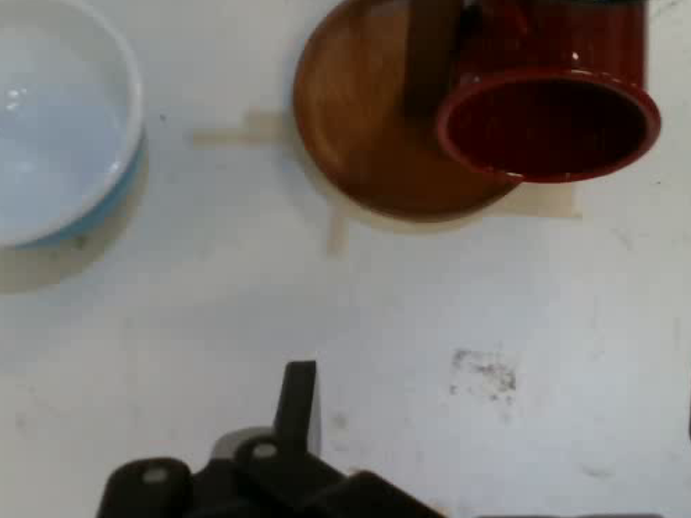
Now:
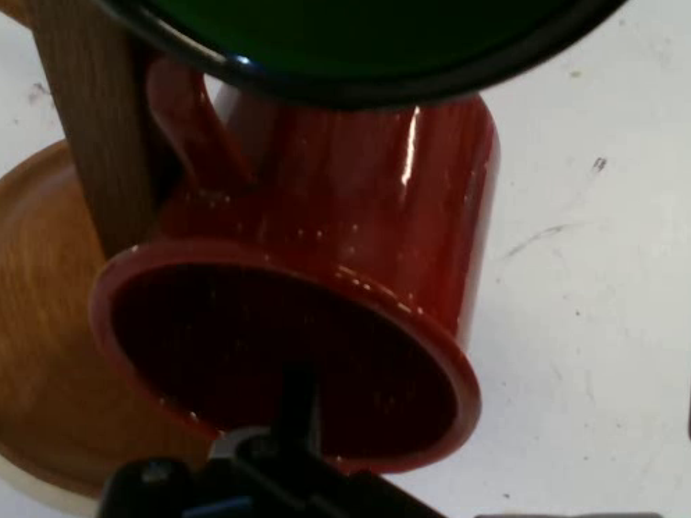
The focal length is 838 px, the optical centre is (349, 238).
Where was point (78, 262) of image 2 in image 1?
[366, 86]
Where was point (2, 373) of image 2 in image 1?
[344, 161]
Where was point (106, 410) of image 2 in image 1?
[409, 172]
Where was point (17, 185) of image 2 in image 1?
[316, 43]
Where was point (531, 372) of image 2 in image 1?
[666, 106]
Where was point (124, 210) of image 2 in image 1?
[429, 54]
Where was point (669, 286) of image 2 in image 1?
out of view
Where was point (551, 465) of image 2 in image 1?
[685, 161]
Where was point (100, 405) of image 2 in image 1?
[405, 170]
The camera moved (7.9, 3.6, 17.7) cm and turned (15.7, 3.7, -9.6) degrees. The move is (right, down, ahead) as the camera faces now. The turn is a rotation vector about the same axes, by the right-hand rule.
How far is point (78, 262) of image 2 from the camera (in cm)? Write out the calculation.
Match in image 1: (366, 86)
Lens distortion: small
Corrected for the turn = (366, 86) rotated by (-15.7, -3.7, 9.6) degrees = (318, 317)
Parallax in x = 318 - 78 = 240 px
Pixels from centre = 318 - 349 = -31 px
Depth = (focal length * move right - pixels from centre * move ahead) / parallax = (838 * 7.9 - (-31) * 17.7) / 240 = (6620.2 - (-548.7)) / 240 = 7168.9 / 240 = 29.9 cm
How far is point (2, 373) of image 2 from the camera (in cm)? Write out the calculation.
Match in image 1: (344, 161)
Lens distortion: small
Corrected for the turn = (344, 161) rotated by (-15.7, -3.7, 9.6) degrees = (283, 387)
Parallax in x = 283 - 2 = 281 px
Pixels from centre = 283 - 349 = -66 px
Depth = (focal length * move right - pixels from centre * move ahead) / parallax = (838 * 7.9 - (-66) * 17.7) / 281 = (6620.2 - (-1168.2)) / 281 = 7788.4 / 281 = 27.7 cm
